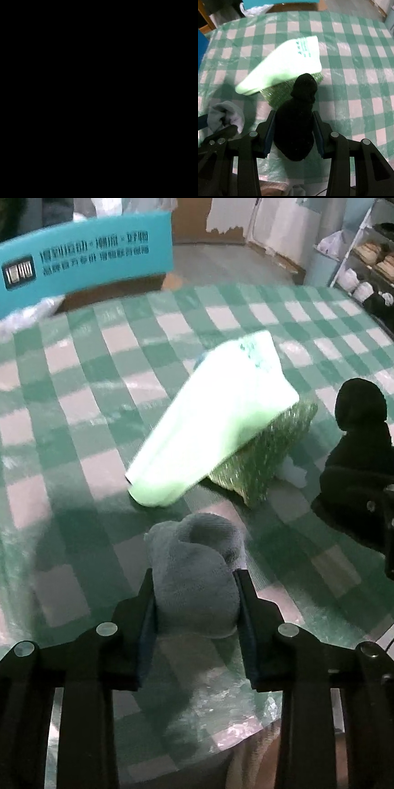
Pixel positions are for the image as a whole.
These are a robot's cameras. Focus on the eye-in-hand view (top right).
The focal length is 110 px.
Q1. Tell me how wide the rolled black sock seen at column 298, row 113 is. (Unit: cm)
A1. 4.0 cm

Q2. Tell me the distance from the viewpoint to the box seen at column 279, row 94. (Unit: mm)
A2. 177 mm

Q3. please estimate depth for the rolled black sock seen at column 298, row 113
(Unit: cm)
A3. 9.8 cm

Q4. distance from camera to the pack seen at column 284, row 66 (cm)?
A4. 17.6 cm

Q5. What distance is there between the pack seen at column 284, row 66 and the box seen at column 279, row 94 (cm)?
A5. 4.7 cm

